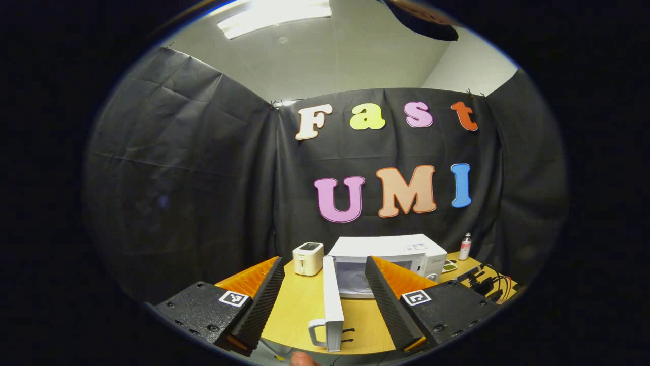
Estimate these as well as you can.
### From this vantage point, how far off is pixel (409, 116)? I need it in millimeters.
846 mm.

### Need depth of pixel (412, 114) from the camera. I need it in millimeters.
842 mm.

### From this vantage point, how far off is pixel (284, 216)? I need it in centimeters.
99.8 cm.

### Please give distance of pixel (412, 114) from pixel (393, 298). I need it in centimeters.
111.6 cm.

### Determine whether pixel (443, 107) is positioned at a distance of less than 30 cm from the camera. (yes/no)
No.

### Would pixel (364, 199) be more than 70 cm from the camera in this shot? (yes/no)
Yes.

